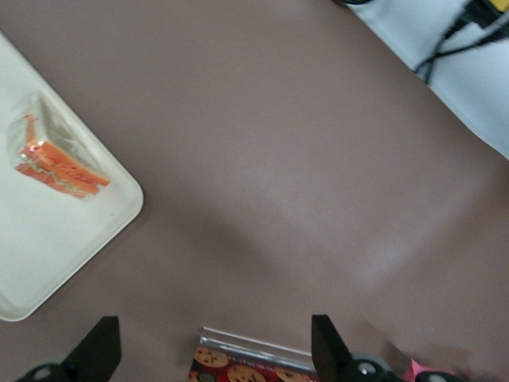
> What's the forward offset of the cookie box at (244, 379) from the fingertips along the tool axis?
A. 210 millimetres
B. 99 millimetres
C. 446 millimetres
A
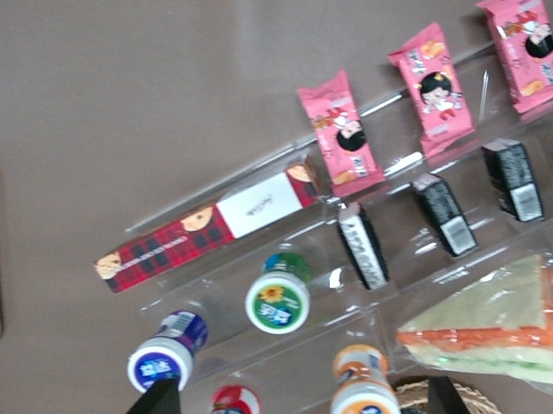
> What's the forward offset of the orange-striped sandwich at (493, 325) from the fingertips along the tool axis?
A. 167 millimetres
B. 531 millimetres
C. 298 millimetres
A
